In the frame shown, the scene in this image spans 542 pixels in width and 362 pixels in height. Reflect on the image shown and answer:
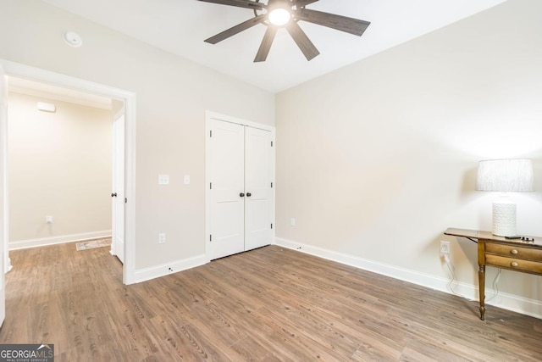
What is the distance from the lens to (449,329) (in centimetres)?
180

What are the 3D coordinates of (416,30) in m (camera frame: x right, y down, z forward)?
(1.57, -1.63, 2.40)

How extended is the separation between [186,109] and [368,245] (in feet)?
9.96

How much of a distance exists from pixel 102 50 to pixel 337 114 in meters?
2.95

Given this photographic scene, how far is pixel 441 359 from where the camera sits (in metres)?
1.49

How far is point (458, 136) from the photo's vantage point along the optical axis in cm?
231

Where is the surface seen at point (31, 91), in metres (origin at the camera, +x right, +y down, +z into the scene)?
(-4.08, -1.53, 3.78)

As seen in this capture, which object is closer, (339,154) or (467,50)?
(467,50)

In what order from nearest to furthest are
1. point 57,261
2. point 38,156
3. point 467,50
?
point 467,50, point 57,261, point 38,156

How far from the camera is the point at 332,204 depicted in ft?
10.9

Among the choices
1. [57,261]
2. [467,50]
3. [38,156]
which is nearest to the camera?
[467,50]

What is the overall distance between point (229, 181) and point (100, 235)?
3.22 m

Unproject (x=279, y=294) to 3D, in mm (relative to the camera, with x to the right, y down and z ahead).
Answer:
(93, 1188, 2322)

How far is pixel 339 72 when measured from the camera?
3229 mm

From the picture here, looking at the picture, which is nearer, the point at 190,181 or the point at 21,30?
the point at 21,30

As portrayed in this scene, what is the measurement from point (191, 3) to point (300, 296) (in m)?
3.02

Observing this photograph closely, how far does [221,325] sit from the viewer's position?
1.83 m

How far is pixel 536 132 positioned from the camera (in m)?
1.94

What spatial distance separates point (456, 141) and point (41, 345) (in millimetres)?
3973

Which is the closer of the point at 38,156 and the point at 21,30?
the point at 21,30

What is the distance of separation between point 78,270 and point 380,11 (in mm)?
4590

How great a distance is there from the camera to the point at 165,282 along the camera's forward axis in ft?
8.43

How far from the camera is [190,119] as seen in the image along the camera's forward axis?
9.91ft
